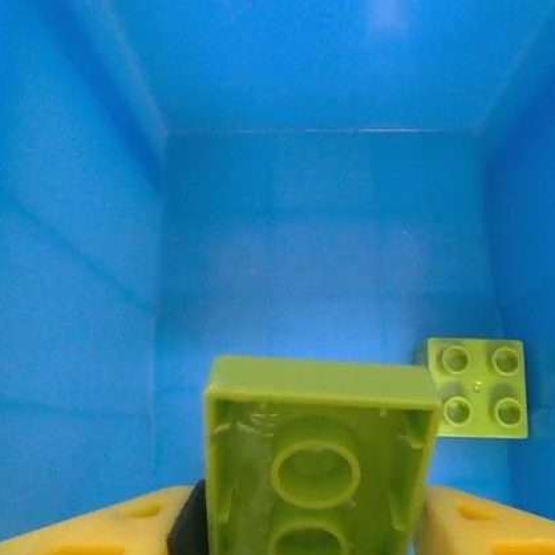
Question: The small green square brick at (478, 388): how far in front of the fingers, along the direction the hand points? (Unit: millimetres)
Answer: 73 millimetres.

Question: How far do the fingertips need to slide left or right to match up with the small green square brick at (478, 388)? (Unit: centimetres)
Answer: 5.5 centimetres right.

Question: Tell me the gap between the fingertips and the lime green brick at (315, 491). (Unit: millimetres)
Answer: 15 millimetres.

